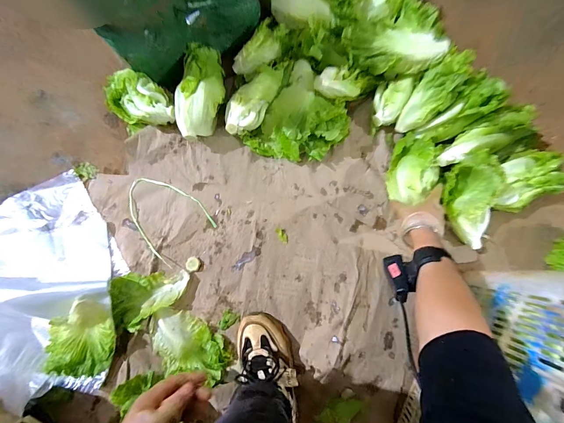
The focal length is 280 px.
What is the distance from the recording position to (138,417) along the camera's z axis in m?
0.30

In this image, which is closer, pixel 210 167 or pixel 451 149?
pixel 451 149

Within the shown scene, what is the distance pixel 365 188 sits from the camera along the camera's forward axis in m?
0.65

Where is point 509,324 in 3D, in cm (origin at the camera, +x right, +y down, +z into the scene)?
(33.3, 16.4, 41.1)

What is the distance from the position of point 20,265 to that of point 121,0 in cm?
53.4

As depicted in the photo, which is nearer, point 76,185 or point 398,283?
point 398,283

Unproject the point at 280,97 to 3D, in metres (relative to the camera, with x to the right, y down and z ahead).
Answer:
(-0.004, -0.250, 0.618)

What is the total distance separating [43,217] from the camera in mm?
591

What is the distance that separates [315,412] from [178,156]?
619mm

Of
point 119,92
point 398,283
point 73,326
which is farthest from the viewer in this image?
point 119,92

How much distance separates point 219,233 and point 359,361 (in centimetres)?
39.9

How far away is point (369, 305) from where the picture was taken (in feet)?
1.93

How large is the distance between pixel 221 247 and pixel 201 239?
0.05m

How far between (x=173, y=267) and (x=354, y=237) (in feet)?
1.30

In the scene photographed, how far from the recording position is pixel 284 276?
610 mm

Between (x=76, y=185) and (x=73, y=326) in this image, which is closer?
(x=73, y=326)

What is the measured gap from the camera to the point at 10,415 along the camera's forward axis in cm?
46.3

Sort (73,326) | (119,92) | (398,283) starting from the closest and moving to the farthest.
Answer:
(398,283)
(73,326)
(119,92)

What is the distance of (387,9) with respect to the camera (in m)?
0.64

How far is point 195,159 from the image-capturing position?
64.6 centimetres

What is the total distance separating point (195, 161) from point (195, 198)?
0.291 ft

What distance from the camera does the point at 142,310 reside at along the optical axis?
57.6cm

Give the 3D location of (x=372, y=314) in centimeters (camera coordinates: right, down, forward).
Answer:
(18.9, 21.5, 58.6)
